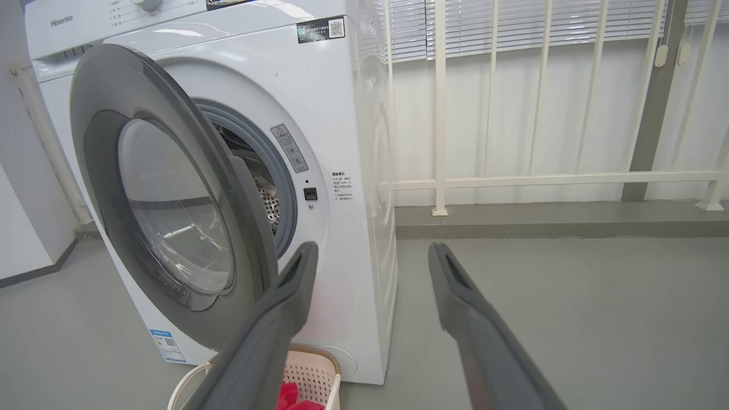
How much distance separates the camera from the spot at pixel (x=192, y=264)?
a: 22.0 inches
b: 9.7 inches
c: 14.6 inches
a
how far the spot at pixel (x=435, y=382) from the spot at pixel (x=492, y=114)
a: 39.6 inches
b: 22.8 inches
a
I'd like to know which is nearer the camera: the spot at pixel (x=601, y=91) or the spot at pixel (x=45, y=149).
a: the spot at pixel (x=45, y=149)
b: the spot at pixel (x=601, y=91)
b
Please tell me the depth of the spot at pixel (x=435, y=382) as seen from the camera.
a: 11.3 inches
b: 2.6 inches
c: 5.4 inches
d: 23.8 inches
d
